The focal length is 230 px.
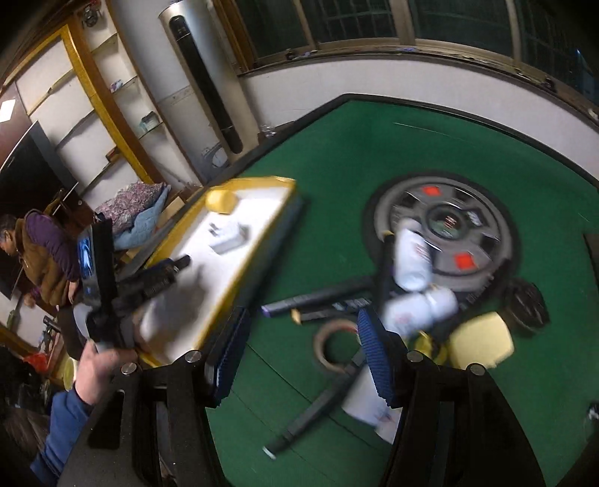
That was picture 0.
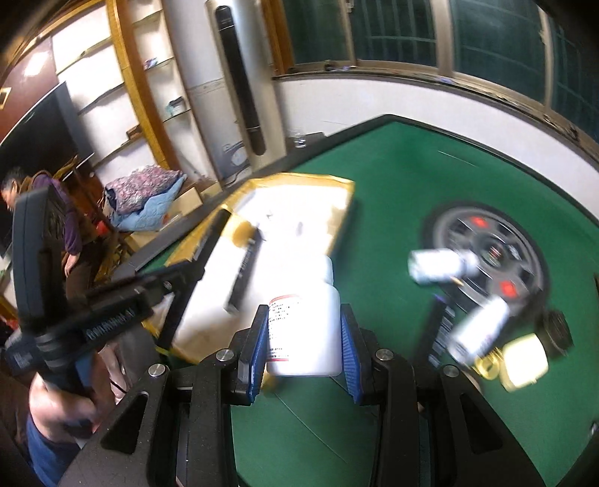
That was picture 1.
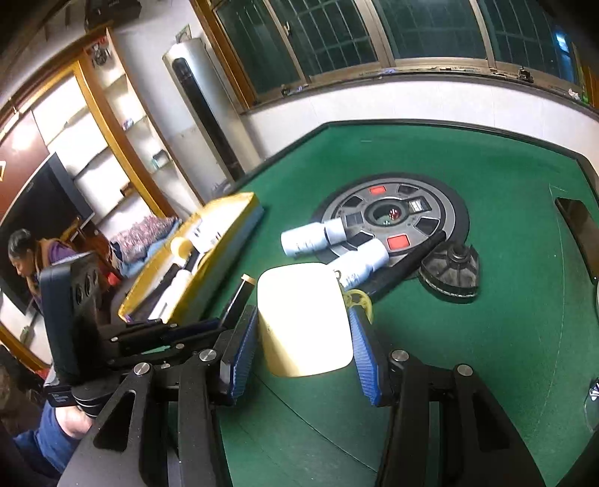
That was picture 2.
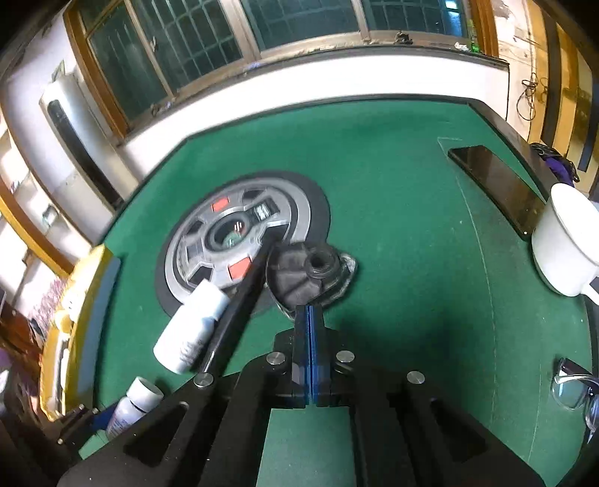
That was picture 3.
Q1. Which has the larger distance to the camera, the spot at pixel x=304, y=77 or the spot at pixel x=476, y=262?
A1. the spot at pixel x=304, y=77

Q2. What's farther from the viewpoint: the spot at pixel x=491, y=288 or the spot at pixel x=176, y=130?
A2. the spot at pixel x=176, y=130

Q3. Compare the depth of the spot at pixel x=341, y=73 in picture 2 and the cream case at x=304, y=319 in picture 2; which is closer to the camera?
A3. the cream case at x=304, y=319 in picture 2

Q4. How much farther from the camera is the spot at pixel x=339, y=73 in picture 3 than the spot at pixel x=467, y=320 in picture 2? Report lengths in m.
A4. 0.673 meters

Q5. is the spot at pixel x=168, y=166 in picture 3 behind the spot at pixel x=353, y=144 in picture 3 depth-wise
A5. yep

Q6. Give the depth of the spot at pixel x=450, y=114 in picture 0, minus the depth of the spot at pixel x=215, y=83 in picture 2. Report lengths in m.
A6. -0.947 meters

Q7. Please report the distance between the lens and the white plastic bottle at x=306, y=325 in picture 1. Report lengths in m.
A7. 0.090 meters

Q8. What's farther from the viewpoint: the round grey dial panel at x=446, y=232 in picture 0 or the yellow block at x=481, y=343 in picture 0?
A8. the round grey dial panel

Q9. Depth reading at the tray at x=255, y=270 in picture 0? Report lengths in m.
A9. 0.241 meters

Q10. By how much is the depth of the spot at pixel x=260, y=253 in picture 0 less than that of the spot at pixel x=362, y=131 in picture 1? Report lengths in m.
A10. 0.273 meters

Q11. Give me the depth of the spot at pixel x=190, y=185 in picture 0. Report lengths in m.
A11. 1.768 meters

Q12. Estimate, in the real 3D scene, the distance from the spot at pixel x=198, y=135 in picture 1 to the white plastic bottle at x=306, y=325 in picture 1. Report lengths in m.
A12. 1.840 meters

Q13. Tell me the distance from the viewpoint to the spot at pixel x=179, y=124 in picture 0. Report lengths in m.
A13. 1.463 meters

